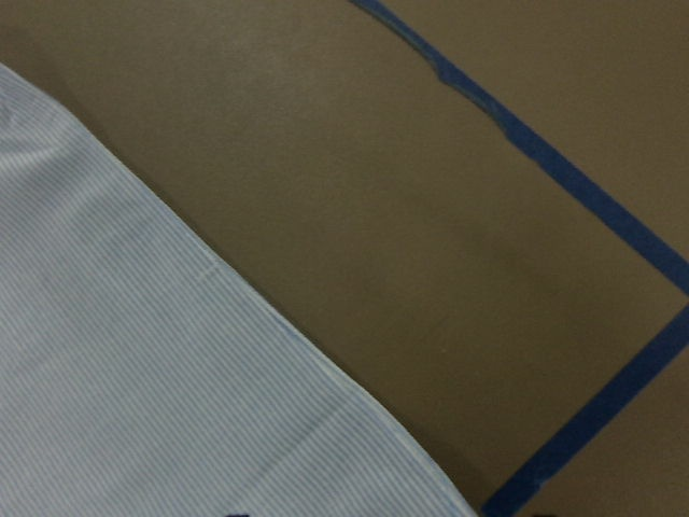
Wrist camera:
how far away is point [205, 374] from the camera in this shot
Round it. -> The camera is 9 in from point [205, 374].
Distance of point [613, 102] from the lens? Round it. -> Maybe 8 in.
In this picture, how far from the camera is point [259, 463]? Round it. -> Depth: 8 in.
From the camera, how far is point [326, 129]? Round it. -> Close to 9 in.
